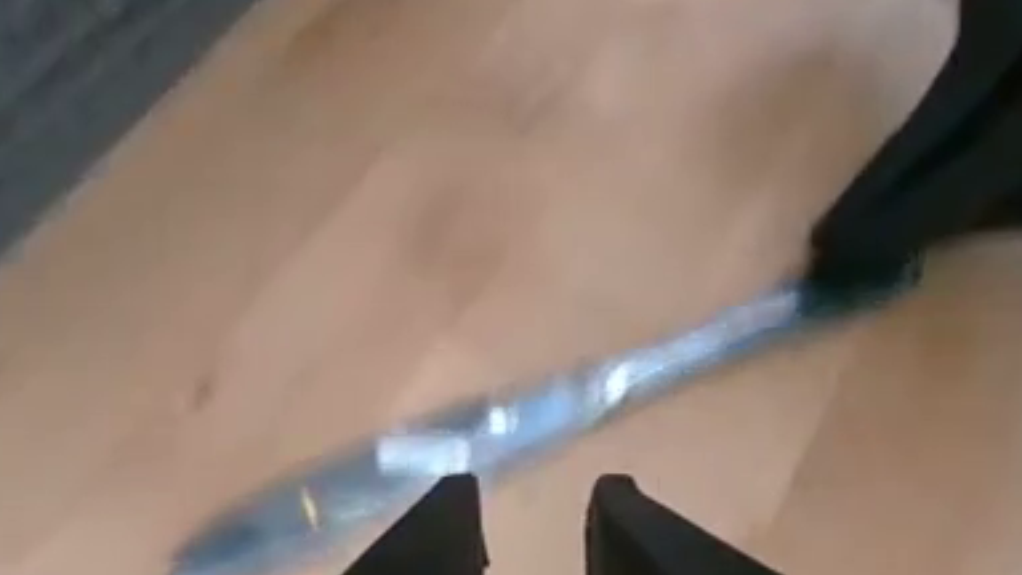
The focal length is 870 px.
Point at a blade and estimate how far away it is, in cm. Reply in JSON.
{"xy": [483, 437], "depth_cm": 21.0}
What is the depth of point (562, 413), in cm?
21.5
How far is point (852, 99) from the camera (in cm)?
27.6
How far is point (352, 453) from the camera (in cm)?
20.5
